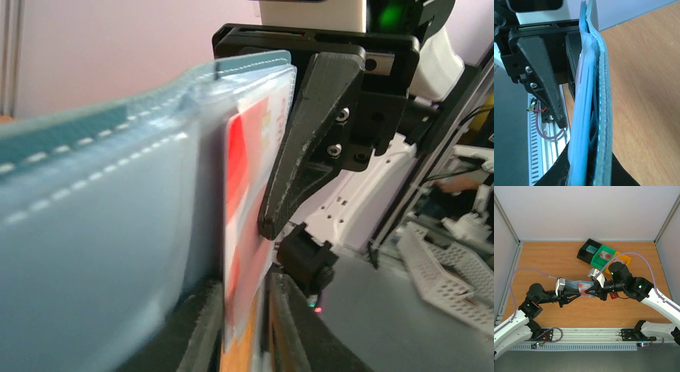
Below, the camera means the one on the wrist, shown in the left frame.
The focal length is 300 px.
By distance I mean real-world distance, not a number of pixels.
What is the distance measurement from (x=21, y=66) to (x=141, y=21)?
330mm

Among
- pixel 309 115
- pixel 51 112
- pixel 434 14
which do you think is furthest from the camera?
pixel 51 112

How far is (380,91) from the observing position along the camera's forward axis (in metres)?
0.145

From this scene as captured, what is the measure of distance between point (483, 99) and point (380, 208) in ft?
1.023

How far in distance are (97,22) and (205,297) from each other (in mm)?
774

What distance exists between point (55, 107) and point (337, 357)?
2.886 ft

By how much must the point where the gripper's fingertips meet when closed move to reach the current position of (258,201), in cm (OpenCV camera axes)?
(0.4, -2.8, 0.7)

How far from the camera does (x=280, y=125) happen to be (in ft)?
0.357

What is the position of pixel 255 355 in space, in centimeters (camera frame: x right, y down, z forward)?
(1.6, 23.7, 41.6)

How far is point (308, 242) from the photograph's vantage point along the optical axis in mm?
443

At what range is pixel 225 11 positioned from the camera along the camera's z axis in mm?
628

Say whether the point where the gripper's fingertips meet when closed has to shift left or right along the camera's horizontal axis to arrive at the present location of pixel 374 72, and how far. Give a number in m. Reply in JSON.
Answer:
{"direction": "right", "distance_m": 0.060}

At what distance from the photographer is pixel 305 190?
5.38 inches

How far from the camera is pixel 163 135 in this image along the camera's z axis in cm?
6.2

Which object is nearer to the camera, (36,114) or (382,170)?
(382,170)

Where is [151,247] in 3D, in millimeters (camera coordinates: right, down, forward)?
(-21, 14, 67)

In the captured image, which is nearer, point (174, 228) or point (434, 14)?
point (174, 228)

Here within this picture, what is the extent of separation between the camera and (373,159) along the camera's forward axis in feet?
1.440

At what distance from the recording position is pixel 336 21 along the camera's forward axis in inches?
5.62

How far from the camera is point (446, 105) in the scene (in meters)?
0.407

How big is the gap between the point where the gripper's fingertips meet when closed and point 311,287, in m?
0.376

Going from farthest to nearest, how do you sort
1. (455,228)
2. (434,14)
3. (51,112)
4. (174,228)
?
(455,228)
(51,112)
(434,14)
(174,228)

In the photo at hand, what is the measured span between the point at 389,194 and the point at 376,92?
66.4cm

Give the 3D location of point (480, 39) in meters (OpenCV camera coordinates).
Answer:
(0.465, -0.284, 0.591)

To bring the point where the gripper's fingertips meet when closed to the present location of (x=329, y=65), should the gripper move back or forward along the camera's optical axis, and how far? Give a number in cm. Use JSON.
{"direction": "forward", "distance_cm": 2.8}

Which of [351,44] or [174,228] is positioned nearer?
[174,228]
